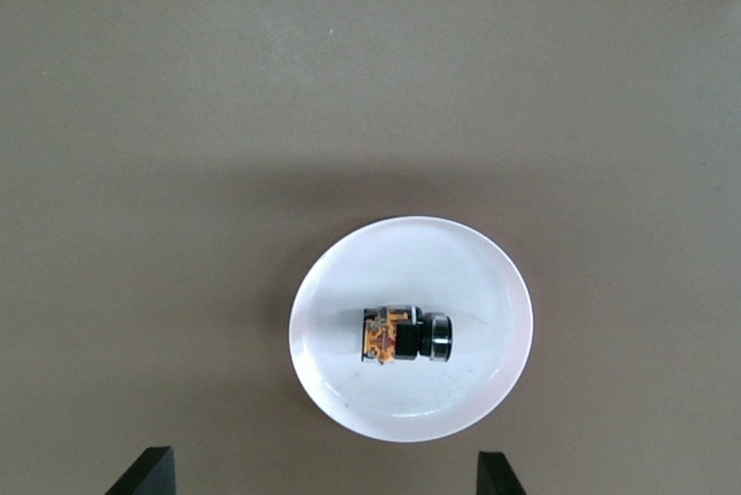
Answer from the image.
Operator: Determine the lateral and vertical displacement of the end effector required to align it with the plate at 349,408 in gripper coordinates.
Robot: You'd move 1 mm right and 77 mm down.
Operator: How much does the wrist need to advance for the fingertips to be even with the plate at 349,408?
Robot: I'd say 246 mm.
